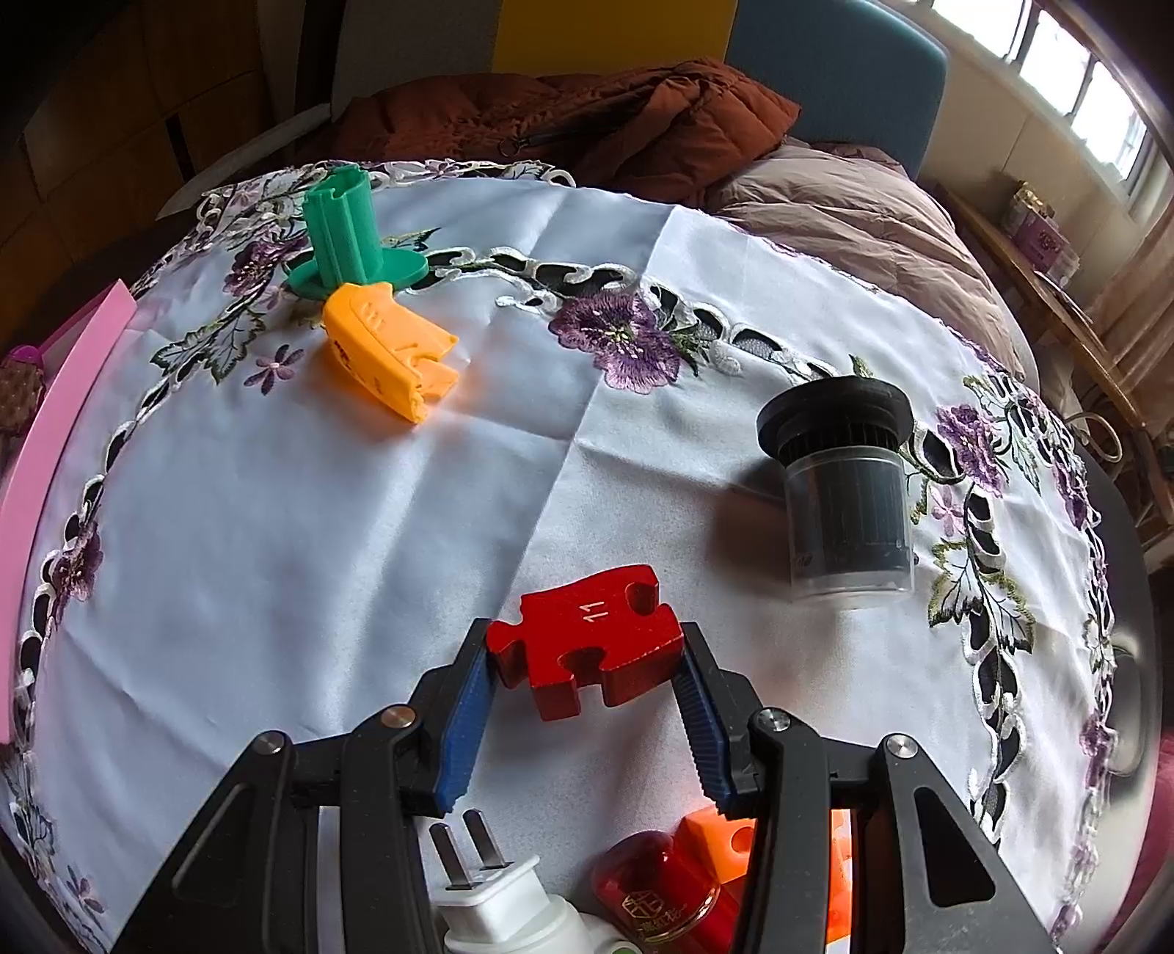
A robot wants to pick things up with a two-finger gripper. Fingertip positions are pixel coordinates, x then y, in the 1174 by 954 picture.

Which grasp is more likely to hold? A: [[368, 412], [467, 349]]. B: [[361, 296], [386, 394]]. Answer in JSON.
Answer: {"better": "A", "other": "finger_hits_object"}

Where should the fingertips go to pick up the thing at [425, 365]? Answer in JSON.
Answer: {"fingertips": [[332, 394], [437, 321]]}

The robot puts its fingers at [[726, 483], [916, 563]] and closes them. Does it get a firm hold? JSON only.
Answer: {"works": true}

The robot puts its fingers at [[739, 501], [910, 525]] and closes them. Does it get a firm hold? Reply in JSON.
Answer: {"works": true}

